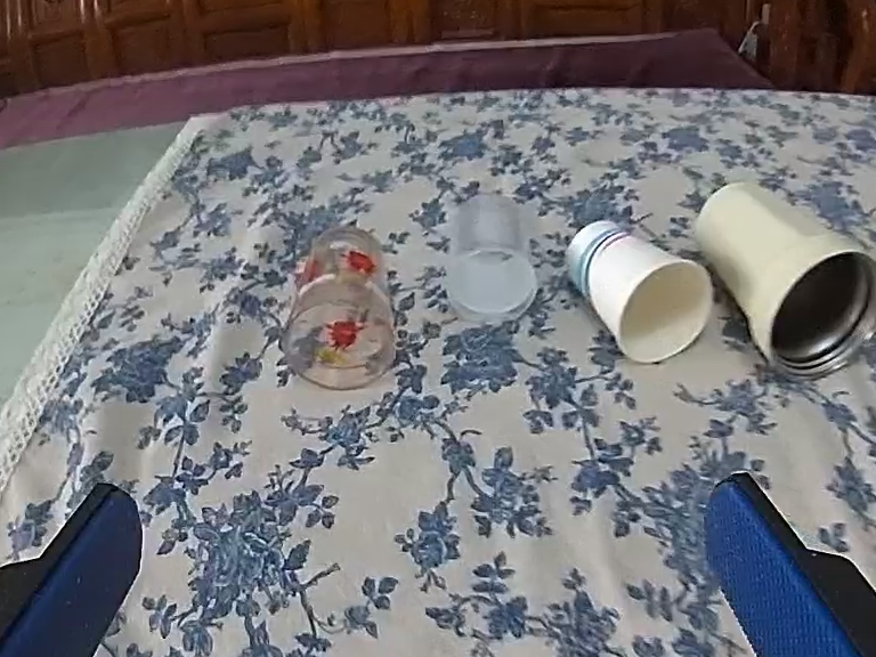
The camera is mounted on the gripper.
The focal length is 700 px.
Operator: Give your best guess for how wide the faint translucent cup at <492, 282> is. Measure in centimeters.
Robot: about 5.2 centimetres
Operator: Give your best guess for how wide the white paper cup at <650, 298> is. Measure in centimeters.
Robot: about 5.9 centimetres
Operator: I need the length of the white paper cup at <650, 298>. Measure in centimeters.
Robot: about 9.9 centimetres
Operator: How long is the faint translucent cup at <492, 282> please (centimeters)?
Robot: about 9.1 centimetres
Operator: The faint translucent cup at <492, 282> — depth (centimeters)?
Robot: about 45.6 centimetres
